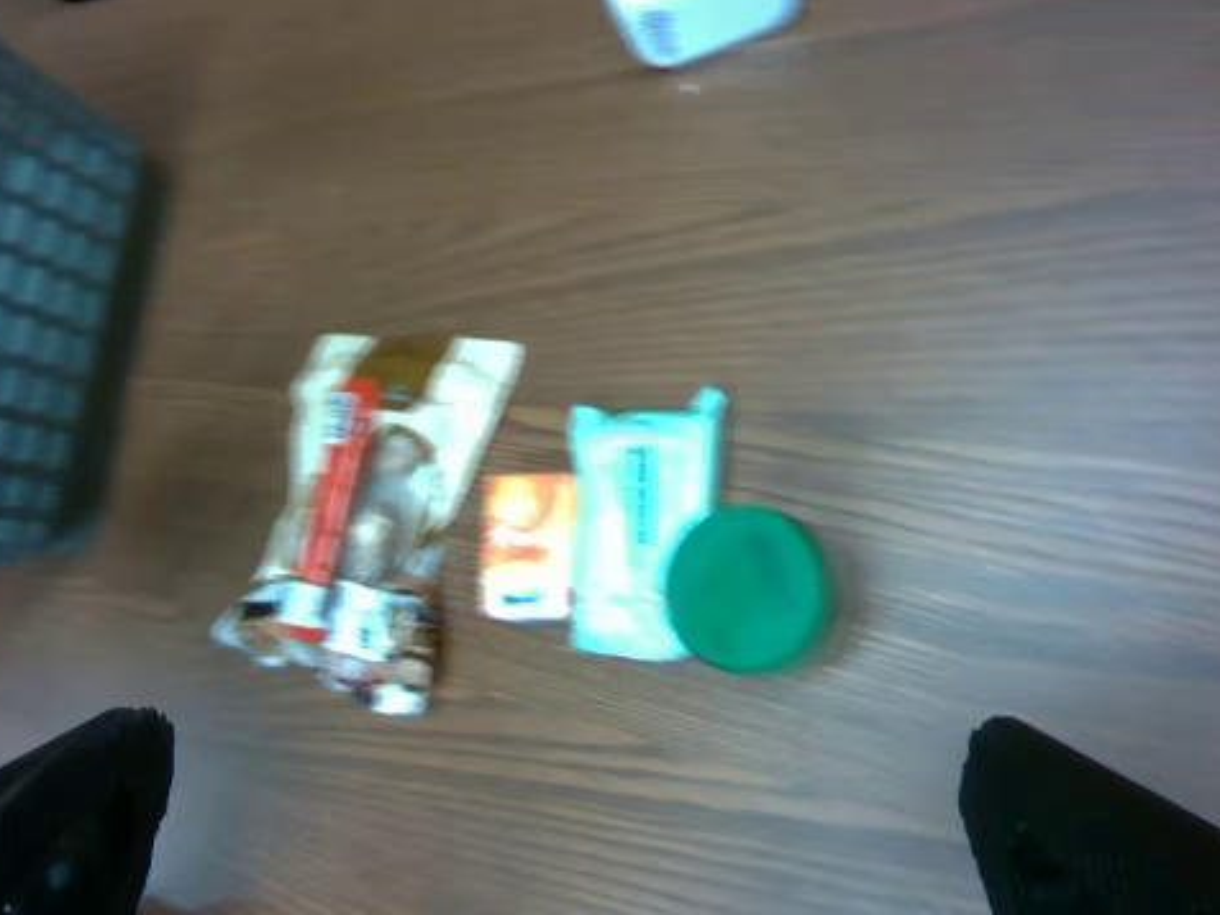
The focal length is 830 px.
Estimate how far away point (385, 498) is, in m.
0.486
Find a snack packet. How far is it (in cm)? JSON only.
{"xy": [398, 398], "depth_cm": 50.0}
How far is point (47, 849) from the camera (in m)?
0.075
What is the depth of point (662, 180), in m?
0.473
